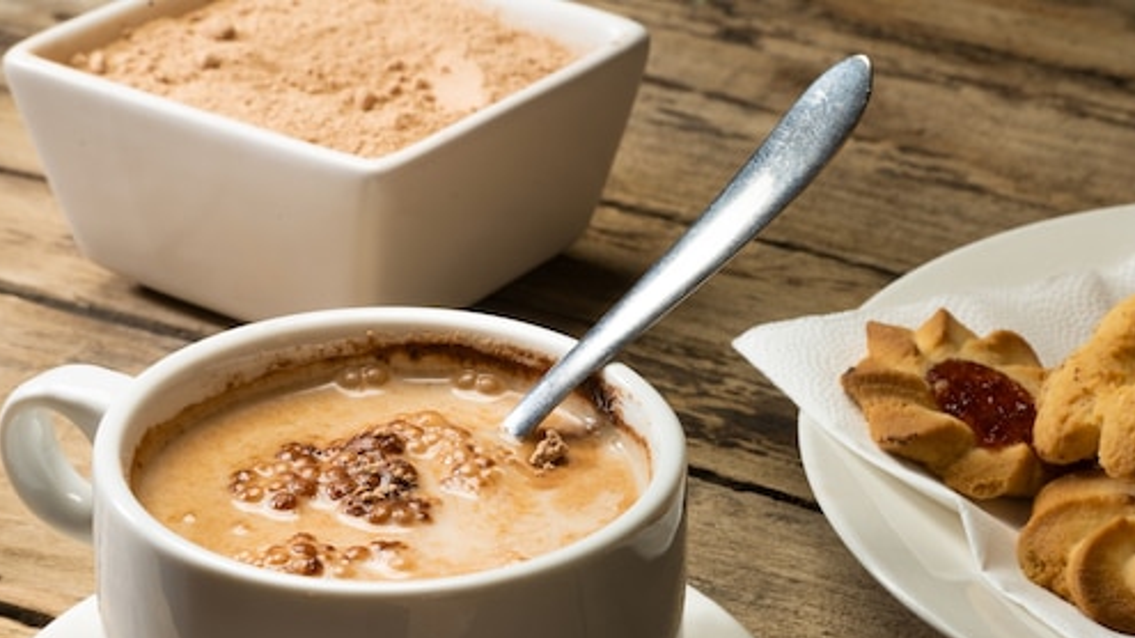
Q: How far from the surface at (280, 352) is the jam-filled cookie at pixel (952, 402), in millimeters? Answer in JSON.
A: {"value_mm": 134}
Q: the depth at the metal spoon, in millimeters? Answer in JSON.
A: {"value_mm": 495}
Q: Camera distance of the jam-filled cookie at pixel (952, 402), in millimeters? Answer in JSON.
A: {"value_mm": 548}
